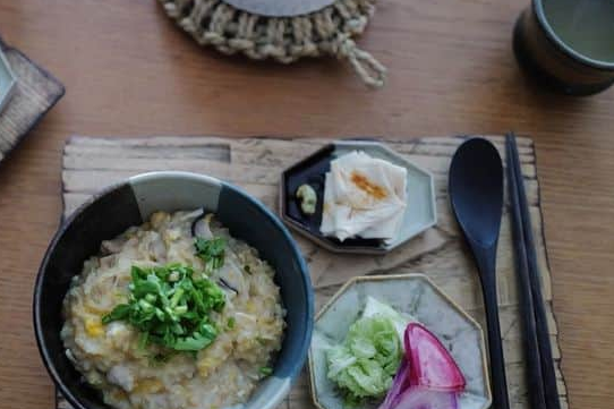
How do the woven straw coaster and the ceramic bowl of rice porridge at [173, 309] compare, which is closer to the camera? The ceramic bowl of rice porridge.
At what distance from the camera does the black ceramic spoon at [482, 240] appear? 676 mm.
